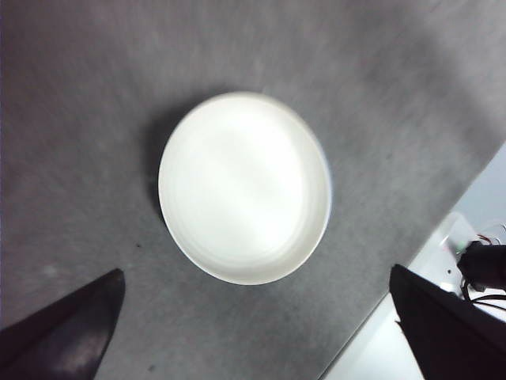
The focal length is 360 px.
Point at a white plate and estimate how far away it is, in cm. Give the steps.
Location: (246, 188)
Edges: (202, 102), (287, 274)
Size in the image = sqrt((287 - 202)**2 + (274 - 102)**2) = 192 px
True size ~ 20.9 cm
Depth = focal length * true size / size in the image = 360 * 20.9 / 192 = 39.2 cm
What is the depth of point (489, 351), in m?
0.075
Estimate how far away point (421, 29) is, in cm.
54.8
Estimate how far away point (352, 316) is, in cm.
45.1
